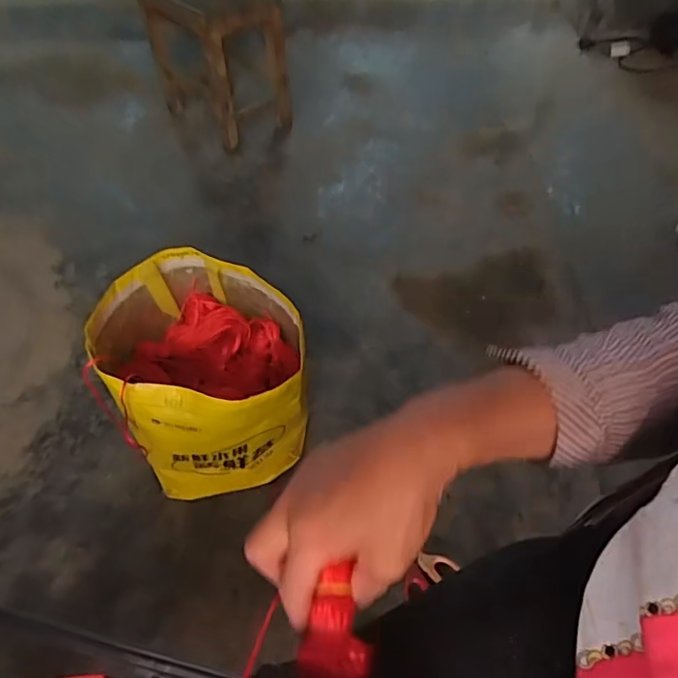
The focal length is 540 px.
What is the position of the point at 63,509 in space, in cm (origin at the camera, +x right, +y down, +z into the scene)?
(-37.7, 23.3, 74.4)

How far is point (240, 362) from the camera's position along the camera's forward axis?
691 millimetres

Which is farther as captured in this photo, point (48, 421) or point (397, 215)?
point (397, 215)

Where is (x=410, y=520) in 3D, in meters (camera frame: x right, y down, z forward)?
(0.040, 0.100, 0.300)

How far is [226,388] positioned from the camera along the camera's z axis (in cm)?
67.4

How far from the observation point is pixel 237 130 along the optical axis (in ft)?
4.173

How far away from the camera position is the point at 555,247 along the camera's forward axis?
97.3 cm

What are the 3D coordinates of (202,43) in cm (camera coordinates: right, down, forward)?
(-28.5, -61.6, 113.4)

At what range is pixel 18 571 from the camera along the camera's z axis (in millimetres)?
692

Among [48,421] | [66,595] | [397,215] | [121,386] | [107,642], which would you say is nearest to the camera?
[107,642]

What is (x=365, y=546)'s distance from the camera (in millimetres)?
303

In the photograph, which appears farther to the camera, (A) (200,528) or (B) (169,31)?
(B) (169,31)

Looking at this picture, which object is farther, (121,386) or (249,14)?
(249,14)

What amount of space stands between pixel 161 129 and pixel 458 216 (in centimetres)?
83.1

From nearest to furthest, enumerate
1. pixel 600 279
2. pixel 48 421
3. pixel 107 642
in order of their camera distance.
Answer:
pixel 107 642
pixel 48 421
pixel 600 279

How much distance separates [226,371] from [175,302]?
0.141 metres

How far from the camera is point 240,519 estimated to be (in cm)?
74.6

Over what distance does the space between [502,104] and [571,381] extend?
1142mm

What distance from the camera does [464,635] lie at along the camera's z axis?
318 mm

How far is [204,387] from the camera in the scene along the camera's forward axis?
0.688 m

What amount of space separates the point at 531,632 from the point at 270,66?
1.306 m

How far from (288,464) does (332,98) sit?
1003mm

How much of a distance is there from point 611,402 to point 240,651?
1.765ft
